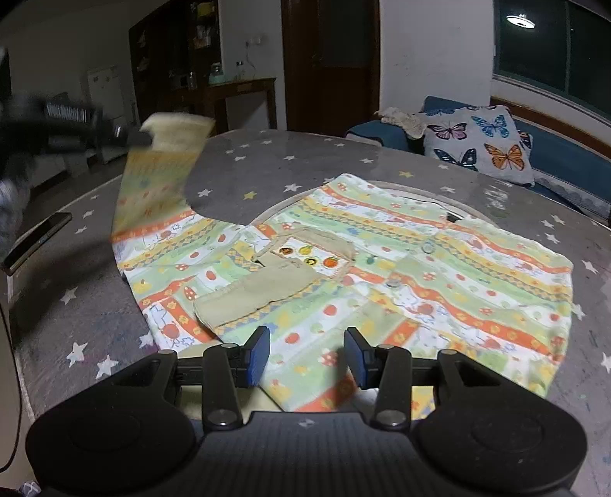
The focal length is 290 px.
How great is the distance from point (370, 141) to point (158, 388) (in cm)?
128.8

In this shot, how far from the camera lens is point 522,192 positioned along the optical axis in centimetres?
40.4

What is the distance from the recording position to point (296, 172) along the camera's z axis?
449mm

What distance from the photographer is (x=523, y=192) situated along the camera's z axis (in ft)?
1.31

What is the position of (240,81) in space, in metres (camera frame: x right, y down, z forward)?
(-0.525, -1.372, 2.031)

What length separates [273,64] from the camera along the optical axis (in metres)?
2.13

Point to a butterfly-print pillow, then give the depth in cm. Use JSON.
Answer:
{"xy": [480, 146], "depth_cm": 118.4}

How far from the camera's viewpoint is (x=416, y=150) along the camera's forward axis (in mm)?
1428

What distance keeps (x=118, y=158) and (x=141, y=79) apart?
1.22 metres

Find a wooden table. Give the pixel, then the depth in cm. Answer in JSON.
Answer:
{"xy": [243, 87], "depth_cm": 199.6}

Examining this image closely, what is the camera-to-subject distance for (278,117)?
2416 millimetres

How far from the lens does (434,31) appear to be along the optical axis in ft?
4.36

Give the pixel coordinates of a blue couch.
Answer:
[558,158]

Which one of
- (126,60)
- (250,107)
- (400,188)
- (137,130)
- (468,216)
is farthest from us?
(126,60)

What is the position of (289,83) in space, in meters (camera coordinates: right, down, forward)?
(-0.132, -1.404, 2.156)

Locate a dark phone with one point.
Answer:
(36, 240)

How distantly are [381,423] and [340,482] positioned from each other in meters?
0.02

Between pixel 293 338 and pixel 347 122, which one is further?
pixel 347 122

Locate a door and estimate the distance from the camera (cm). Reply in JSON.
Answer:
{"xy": [329, 61], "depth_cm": 208.8}

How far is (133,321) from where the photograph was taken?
0.20 metres

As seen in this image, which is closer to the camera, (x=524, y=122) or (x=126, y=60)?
(x=524, y=122)

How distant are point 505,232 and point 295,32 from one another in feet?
7.92

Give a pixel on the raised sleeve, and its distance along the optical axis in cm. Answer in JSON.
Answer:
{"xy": [151, 189], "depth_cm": 26.0}
